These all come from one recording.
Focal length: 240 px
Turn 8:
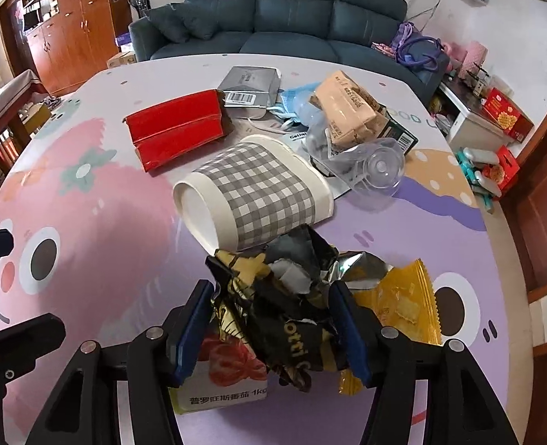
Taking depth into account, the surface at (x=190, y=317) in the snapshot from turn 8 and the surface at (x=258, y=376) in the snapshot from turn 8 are 0.042 m apart.
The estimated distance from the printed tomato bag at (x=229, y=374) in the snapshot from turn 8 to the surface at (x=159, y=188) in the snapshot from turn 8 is 0.149 m.
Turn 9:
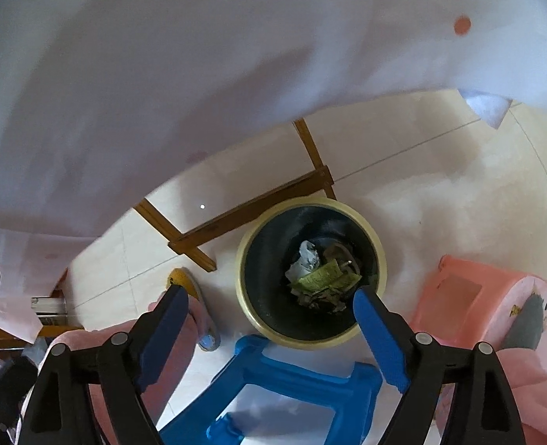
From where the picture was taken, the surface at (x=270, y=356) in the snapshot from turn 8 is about 0.088 m away.
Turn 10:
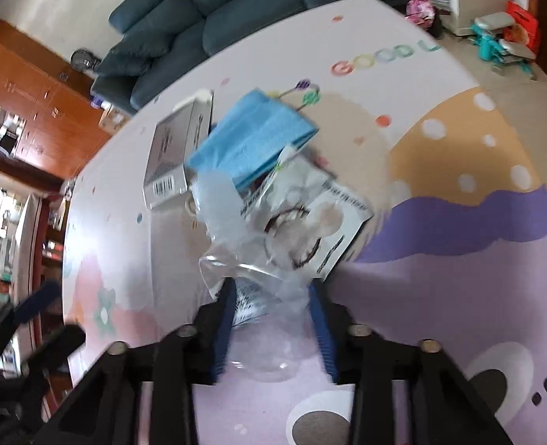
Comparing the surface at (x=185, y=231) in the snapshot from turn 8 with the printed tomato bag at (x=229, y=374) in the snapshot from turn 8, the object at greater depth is the surface at (x=185, y=231) in the snapshot from turn 8.
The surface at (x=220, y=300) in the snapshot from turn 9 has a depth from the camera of 0.714 m.
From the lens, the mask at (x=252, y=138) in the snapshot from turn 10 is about 0.177 m away.
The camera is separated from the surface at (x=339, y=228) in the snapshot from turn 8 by 0.174 m.
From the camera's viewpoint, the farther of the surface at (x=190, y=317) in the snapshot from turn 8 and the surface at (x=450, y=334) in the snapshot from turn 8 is the surface at (x=450, y=334) in the snapshot from turn 8.
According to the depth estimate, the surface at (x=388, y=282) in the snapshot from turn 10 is 0.114 m from the camera.
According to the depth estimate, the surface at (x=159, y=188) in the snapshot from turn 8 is 0.178 m from the camera.
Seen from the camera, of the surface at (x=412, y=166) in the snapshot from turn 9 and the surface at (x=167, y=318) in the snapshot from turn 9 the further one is the surface at (x=412, y=166) in the snapshot from turn 9.
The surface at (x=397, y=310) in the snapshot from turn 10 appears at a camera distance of 0.109 m.
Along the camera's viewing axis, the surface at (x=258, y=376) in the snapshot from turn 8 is 0.089 m out.
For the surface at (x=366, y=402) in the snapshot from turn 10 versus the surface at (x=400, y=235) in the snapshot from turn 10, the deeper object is the surface at (x=400, y=235) in the snapshot from turn 10.
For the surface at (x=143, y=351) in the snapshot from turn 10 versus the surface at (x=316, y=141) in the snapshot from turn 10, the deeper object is the surface at (x=316, y=141) in the snapshot from turn 10.
